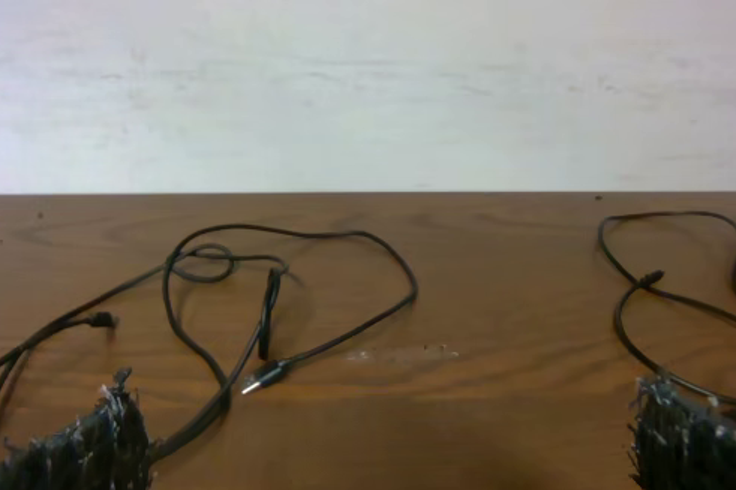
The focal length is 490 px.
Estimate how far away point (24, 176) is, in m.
0.58
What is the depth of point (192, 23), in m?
0.51
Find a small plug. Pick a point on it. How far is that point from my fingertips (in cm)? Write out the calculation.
Where the fingertips would meet: at (382, 446), depth ≈ 9.5 cm
Small plug: at (270, 373), depth ≈ 33.5 cm
Forward = object depth − fingertip depth = 33.5 − 9.5 = 24.0 cm
Right of the fingertips ≈ -7.8 cm
Down from the fingertips ≈ 3.8 cm
Distance = √(forward² + right² + down²) = √(24.0² + (-7.8)² + 3.8²) = 25.5 cm
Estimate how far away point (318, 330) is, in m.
0.38
